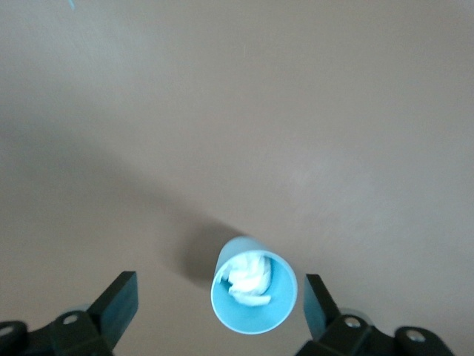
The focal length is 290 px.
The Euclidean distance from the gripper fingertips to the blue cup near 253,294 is 134 mm.
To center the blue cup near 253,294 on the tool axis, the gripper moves 24 mm right and 61 mm down.
